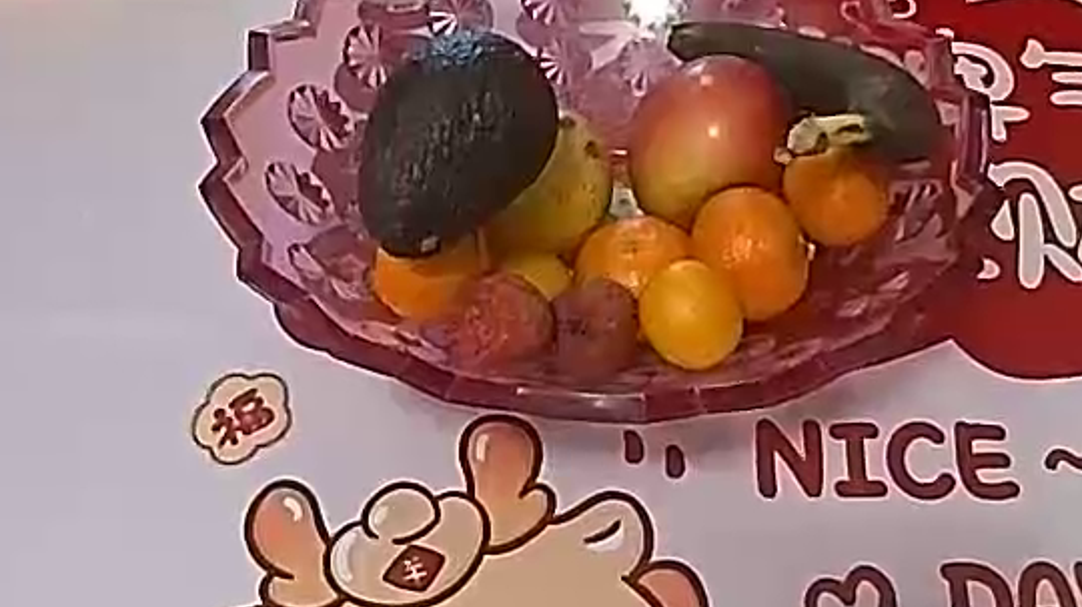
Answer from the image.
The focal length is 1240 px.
Distance of the smooth red apple from the lens?
Options: 0.418 metres | 0.048 metres | 0.099 metres | 0.203 metres
0.418 metres
Verify: width of the smooth red apple > 0.038 metres?
Options: No | Yes
Yes
How far off is the pebbly dark avocado from whoever took this picture?
Options: 0.084 metres | 0.041 metres | 0.172 metres | 0.351 metres
0.351 metres
